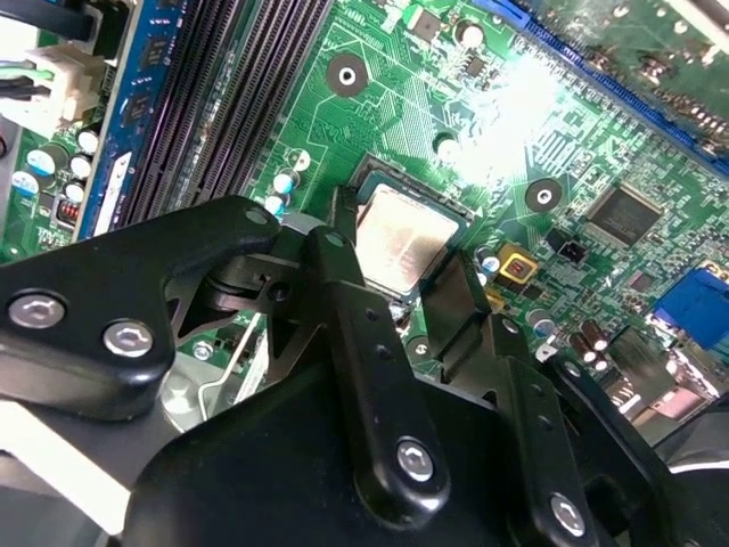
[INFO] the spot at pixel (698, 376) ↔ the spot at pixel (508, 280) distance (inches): 2.9
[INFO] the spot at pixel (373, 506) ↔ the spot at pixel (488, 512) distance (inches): 0.8
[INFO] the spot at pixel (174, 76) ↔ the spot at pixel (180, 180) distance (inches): 1.3
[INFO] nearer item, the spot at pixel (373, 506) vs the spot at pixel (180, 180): spot at pixel (373, 506)
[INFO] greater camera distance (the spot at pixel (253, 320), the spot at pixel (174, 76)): spot at pixel (253, 320)
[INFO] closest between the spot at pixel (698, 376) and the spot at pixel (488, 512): spot at pixel (488, 512)
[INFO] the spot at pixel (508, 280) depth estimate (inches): 6.6
